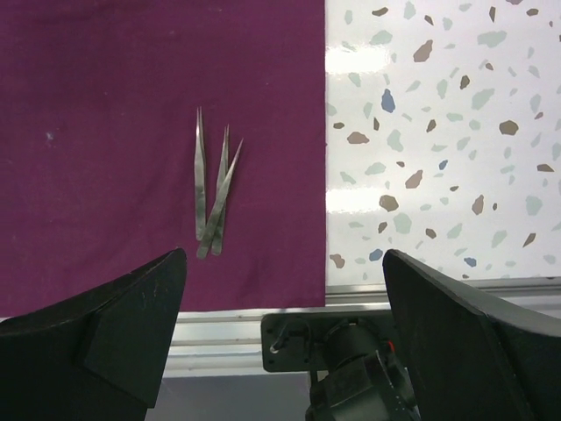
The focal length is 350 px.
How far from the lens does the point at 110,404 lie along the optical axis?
86mm

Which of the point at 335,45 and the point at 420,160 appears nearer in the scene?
the point at 335,45

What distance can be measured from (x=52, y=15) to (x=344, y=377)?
39.6 cm

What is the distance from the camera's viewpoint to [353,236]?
1.183ft

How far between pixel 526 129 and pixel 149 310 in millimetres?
374

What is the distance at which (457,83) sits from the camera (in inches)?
12.63

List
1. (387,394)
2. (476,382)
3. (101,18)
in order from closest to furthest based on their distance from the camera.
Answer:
(476,382) → (387,394) → (101,18)

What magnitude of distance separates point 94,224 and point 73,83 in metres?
0.135

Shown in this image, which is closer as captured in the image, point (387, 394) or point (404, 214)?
point (387, 394)

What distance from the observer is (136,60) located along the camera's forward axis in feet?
1.014

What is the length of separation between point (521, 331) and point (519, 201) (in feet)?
1.156

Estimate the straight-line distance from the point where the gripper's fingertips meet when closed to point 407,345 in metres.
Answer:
0.059

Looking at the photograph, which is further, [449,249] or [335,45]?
[449,249]

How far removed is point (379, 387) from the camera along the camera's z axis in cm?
25.6

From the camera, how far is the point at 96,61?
1.013ft

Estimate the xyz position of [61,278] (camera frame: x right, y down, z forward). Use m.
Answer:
(-0.241, 0.067, 0.364)

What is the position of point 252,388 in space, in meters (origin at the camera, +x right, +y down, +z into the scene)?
(-0.042, 0.204, 0.406)

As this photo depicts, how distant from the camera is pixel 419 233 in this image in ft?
1.184

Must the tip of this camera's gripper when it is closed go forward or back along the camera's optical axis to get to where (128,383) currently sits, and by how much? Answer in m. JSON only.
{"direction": "back", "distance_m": 0.054}

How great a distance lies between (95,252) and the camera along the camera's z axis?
357mm

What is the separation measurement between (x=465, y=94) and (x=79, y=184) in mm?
385

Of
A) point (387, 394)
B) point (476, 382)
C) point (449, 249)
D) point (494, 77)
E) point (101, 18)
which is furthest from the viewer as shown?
point (449, 249)

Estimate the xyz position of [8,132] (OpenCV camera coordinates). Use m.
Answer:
(-0.265, -0.080, 0.324)

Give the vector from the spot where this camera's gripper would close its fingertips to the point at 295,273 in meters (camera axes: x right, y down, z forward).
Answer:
(0.010, 0.043, 0.217)

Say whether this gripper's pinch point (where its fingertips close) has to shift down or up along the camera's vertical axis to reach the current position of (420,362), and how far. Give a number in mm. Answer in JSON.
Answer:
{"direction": "down", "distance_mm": 29}

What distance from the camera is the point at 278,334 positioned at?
383mm

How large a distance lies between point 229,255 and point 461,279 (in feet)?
0.832
